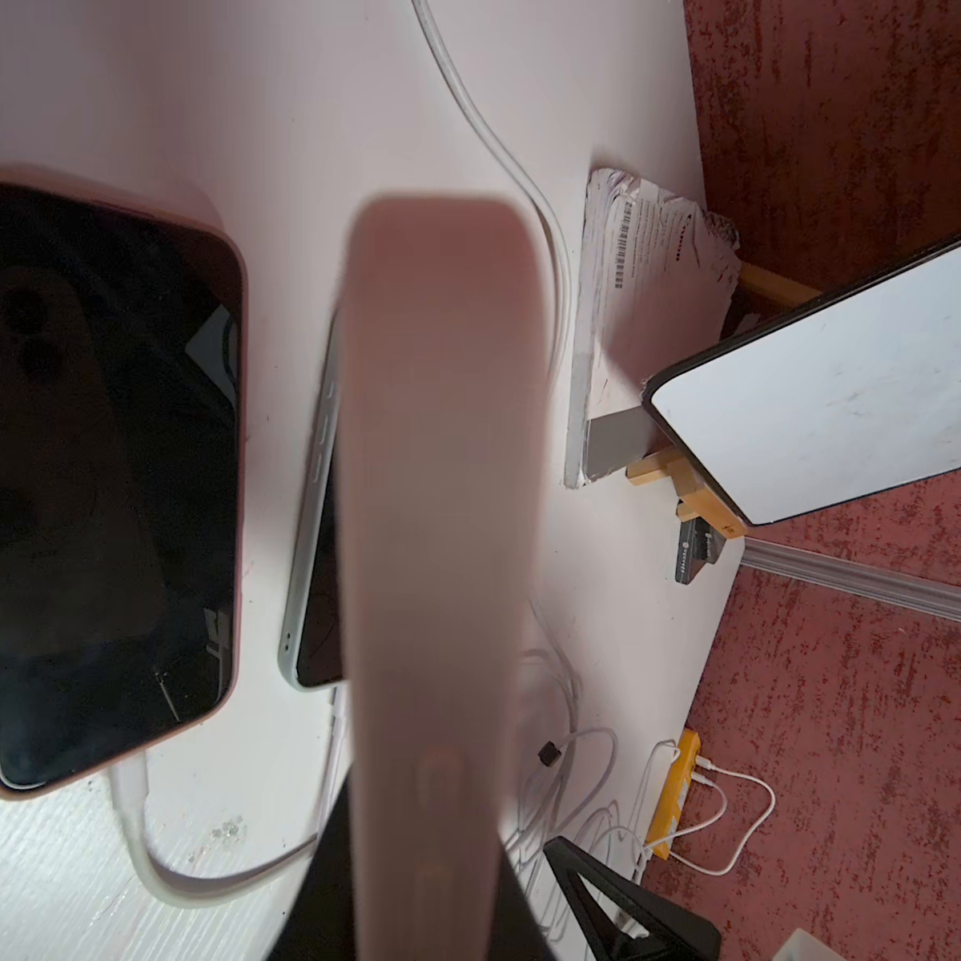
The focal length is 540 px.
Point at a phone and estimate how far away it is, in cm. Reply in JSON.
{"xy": [90, 288], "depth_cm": 13.6}
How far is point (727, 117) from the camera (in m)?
0.445
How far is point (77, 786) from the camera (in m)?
0.168
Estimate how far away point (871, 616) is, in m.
0.782
